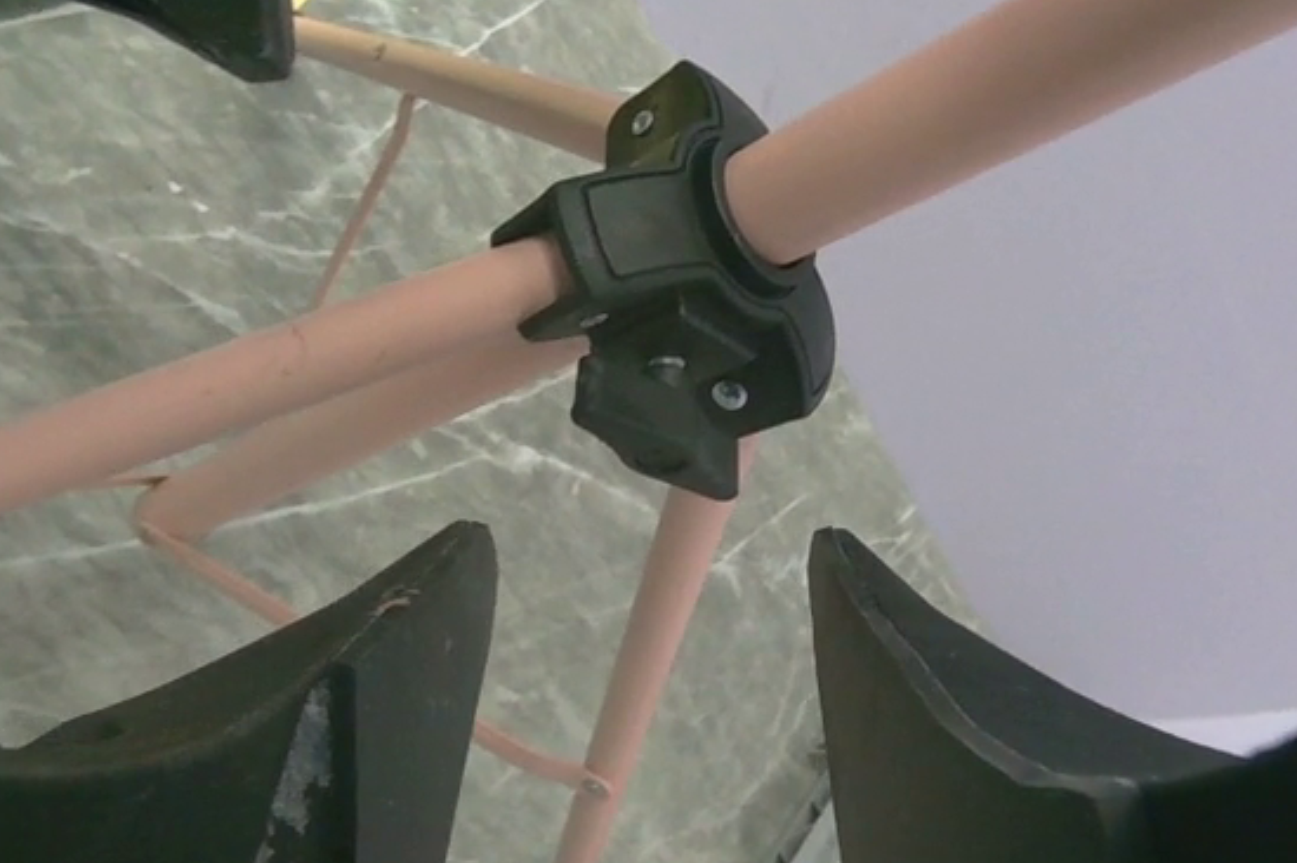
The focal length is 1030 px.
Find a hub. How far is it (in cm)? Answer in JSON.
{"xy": [680, 272], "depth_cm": 15.3}
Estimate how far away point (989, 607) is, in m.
0.719
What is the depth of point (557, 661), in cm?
44.1
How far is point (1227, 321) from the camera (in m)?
0.559
